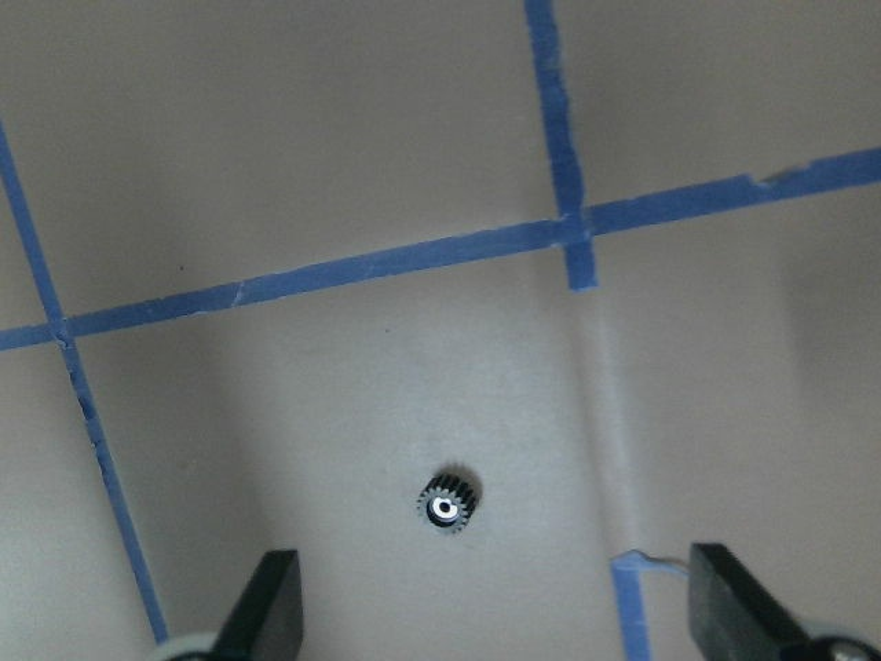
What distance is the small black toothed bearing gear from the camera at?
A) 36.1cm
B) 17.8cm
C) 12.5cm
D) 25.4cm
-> D) 25.4cm
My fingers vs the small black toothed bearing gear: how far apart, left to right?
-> left: 1.0cm
